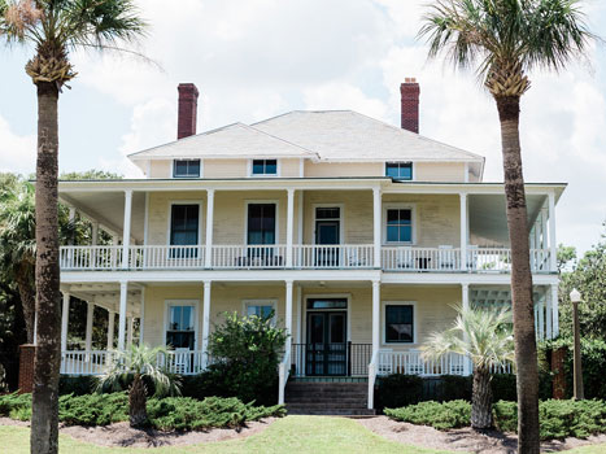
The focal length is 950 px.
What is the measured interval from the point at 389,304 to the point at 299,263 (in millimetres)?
3490

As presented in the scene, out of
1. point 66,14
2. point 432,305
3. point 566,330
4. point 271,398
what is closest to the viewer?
point 66,14

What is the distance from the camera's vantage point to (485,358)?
17659 millimetres

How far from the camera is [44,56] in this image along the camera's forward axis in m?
13.8

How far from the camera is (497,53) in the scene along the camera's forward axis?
559 inches

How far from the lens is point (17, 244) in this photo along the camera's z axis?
26.4 metres

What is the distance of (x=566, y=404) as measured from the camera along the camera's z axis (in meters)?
18.3

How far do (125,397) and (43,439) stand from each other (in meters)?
6.61

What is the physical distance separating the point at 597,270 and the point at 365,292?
10.1m

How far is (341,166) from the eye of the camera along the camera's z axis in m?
27.8

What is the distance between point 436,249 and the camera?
23870 millimetres

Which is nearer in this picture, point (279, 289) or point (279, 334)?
point (279, 334)

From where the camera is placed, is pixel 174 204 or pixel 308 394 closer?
pixel 308 394

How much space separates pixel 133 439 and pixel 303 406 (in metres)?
5.17

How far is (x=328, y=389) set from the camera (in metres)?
22.3

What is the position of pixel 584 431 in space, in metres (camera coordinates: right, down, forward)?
(5.12, 3.72, 16.95)

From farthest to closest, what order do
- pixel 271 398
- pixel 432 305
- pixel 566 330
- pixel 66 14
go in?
pixel 566 330, pixel 432 305, pixel 271 398, pixel 66 14

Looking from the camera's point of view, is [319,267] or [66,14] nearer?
[66,14]

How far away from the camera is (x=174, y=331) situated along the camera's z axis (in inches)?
1028

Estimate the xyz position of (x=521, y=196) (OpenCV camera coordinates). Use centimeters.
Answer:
(320, -45, 1374)

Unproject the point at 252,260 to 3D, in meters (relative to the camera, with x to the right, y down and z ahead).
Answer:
(-1.31, 0.87, 25.02)

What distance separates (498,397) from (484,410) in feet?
11.2

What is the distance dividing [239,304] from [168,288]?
206 cm
